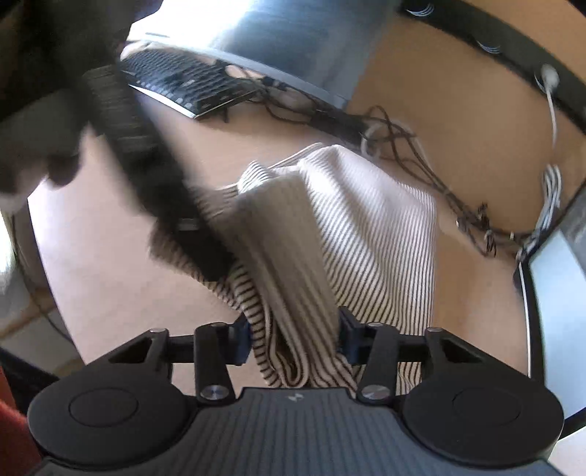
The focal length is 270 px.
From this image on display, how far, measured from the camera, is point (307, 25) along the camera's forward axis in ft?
0.956

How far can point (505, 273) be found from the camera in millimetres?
358

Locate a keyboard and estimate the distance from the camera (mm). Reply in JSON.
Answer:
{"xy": [182, 84], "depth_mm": 385}

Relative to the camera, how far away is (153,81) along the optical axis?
15.15 inches

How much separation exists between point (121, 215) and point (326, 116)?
16.77 inches

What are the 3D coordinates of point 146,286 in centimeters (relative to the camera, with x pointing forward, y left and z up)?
(17.0, 10.5, -2.8)

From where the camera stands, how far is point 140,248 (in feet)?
0.614

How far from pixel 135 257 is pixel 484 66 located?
57.3cm

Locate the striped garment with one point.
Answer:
(366,227)

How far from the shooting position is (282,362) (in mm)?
122

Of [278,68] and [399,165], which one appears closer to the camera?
[278,68]

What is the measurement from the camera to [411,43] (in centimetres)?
36.7

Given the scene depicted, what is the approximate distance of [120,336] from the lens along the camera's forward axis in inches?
5.56

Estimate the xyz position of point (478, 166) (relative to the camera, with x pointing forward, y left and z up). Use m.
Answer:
(0.407, -0.338, 0.148)

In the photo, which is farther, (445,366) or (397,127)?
(397,127)

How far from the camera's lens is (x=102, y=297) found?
0.491 ft

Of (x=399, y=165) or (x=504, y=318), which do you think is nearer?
(x=504, y=318)

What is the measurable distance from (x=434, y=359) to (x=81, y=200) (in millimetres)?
277

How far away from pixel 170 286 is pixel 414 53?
531mm
